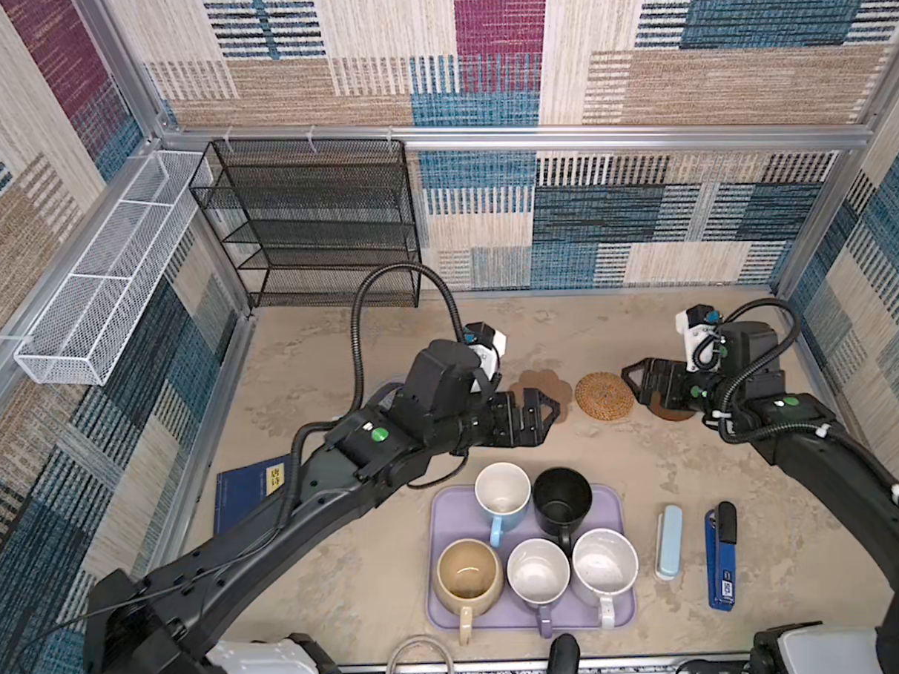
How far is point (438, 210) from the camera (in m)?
1.105
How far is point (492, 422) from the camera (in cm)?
64.7
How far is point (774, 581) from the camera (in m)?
0.848
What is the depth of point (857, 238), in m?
1.014
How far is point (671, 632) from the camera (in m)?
0.807
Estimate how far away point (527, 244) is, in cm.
117.1
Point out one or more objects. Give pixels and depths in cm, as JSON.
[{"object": "beige ceramic mug", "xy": [469, 573], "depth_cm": 85.0}, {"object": "black mug", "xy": [562, 495], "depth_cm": 87.2}, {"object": "lilac plastic tray", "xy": [500, 557], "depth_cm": 79.7}, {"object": "white coiled cable", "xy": [410, 638], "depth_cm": 78.8}, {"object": "black barcode scanner", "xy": [562, 663], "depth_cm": 72.9}, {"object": "white mug lilac handle", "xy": [538, 569], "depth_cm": 83.6}]
